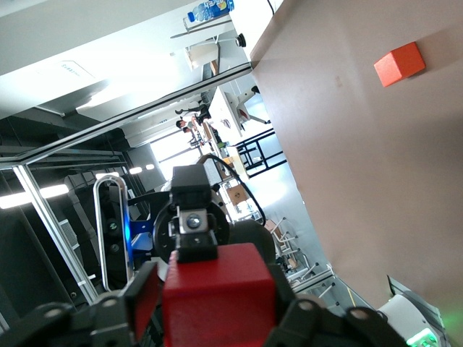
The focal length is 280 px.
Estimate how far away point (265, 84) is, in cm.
126.8
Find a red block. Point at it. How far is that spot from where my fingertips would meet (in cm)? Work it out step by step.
Where the fingertips would meet: pixel (214, 276), depth ≈ 16.4 cm
Red block: pixel (402, 61), depth ≈ 47.1 cm
Ahead = object depth - fingertip depth = 47.1 - 16.4 = 30.7 cm
Right of the fingertips ≈ 29.8 cm
Down from the fingertips ≈ -25.2 cm
Total distance = √(ahead² + right² + down²) = √(30.7² + 29.8² + (-25.2)²) = 49.7 cm
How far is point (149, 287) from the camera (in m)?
0.14
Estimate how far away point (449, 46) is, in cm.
42.1
